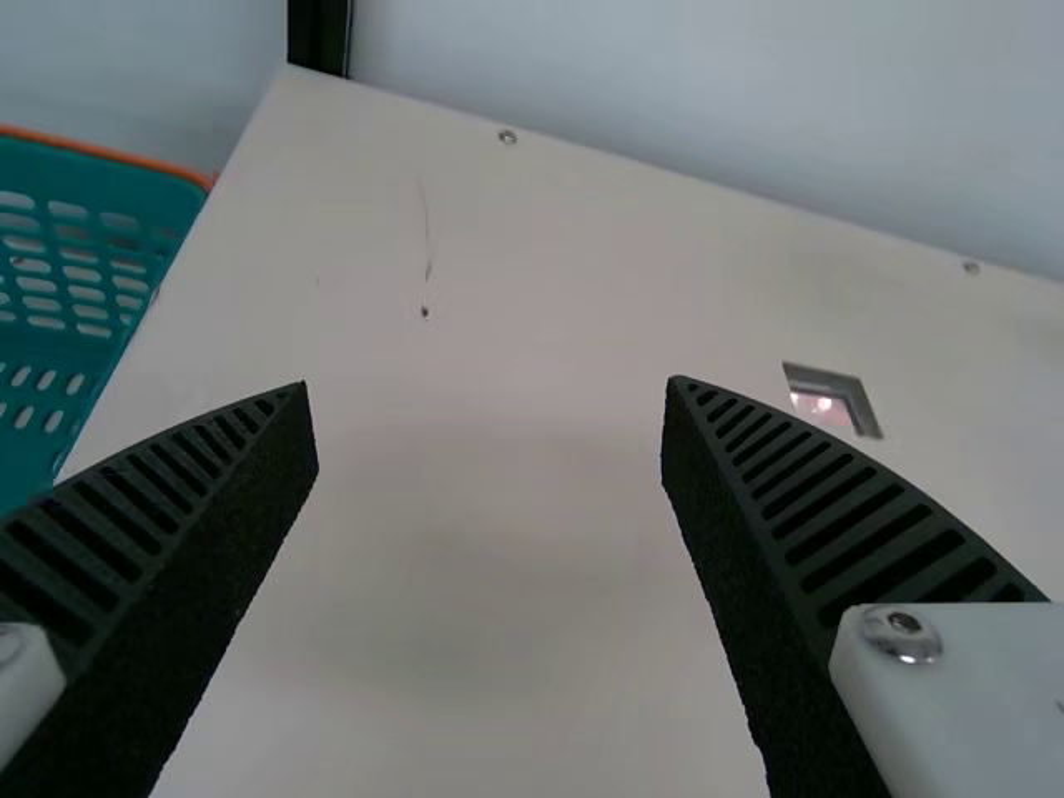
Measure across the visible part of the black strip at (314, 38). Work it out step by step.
True span ≈ 4.2 cm
Opposite edges: (288, 38), (348, 38)
Span in pixels = 348 − 288 = 60 px
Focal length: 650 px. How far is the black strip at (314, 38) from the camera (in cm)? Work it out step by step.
Distance from the camera = focal length × true span / span in pixels = 650 × 4.2 / 60 = 45.5 cm
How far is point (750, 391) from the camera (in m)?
0.405
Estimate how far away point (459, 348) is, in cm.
35.3
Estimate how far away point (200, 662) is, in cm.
9.3
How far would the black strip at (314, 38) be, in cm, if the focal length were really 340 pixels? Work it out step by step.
Distance from the camera = focal length × true span / span in pixels = 340 × 4.2 / 60 = 23.8 cm
